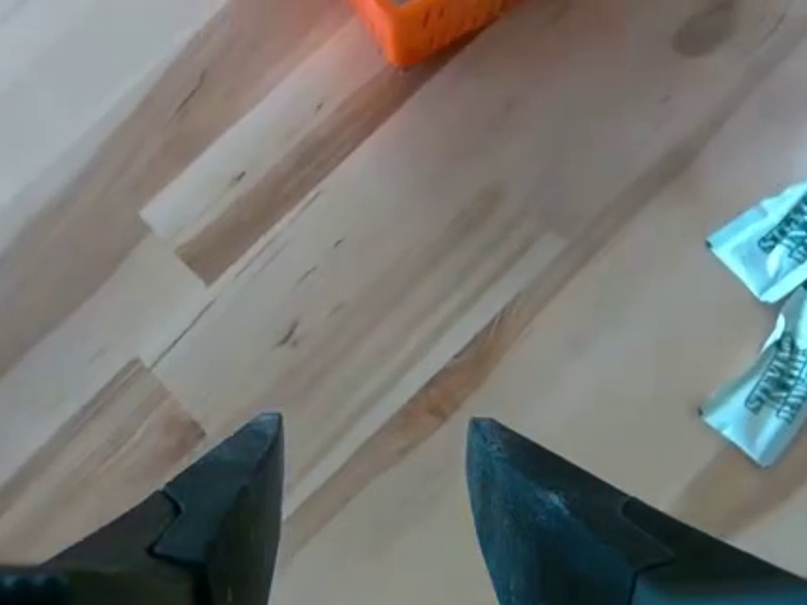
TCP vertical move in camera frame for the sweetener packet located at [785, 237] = up
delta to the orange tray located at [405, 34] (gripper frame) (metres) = right by 0.017, then up by 0.086, then forward by 0.146
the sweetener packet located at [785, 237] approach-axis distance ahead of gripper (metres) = 0.132
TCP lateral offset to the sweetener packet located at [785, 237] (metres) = right by 0.162
